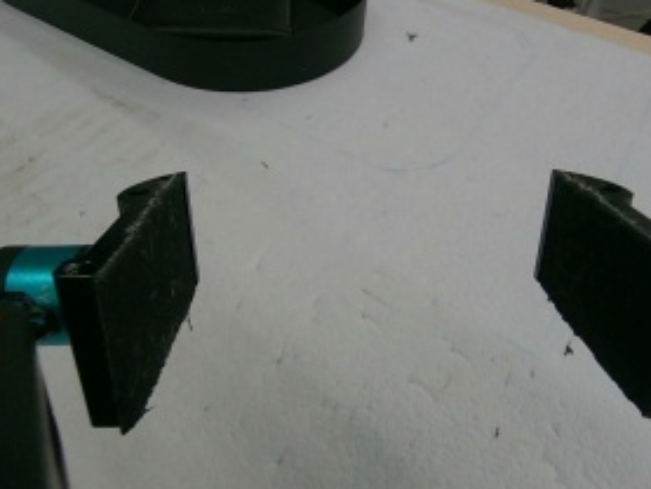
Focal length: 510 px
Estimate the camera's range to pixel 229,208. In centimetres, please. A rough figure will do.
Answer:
22cm.
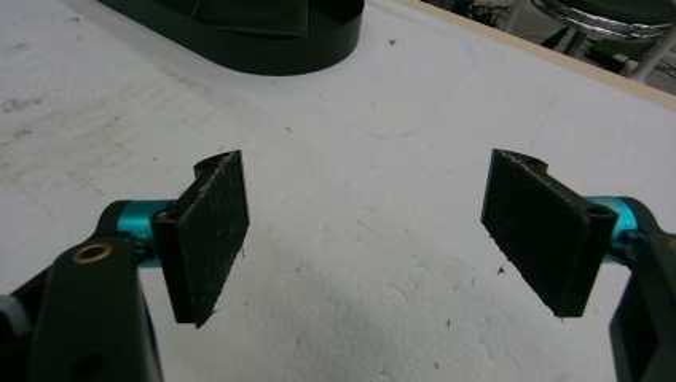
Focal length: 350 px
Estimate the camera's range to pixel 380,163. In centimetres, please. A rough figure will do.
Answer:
22cm.
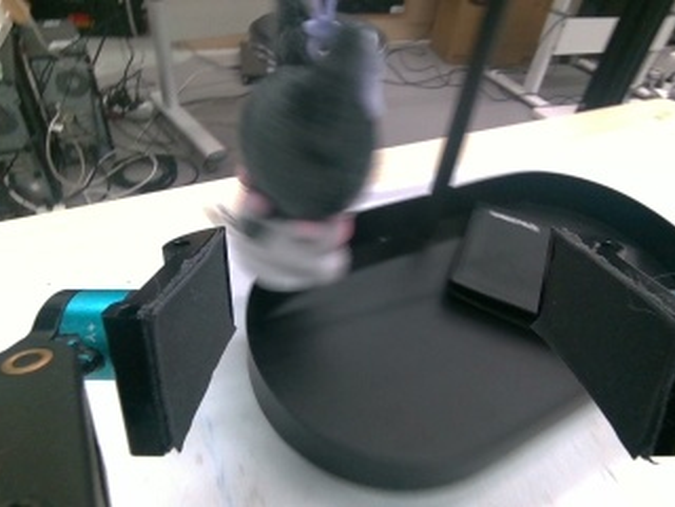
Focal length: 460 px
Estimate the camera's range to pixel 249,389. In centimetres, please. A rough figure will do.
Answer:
22cm.
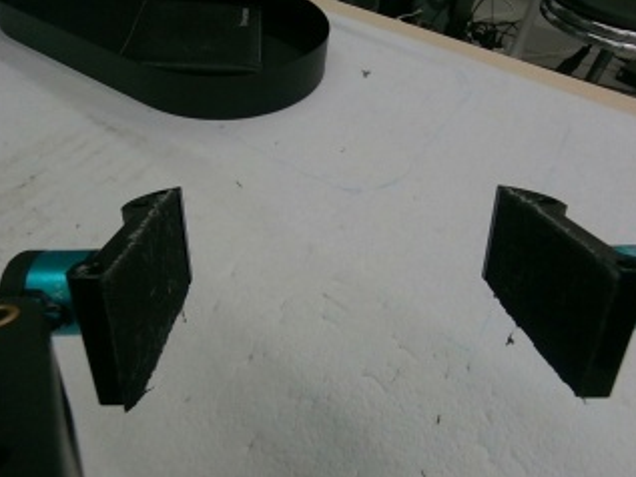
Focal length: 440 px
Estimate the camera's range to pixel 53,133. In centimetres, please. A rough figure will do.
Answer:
25cm.
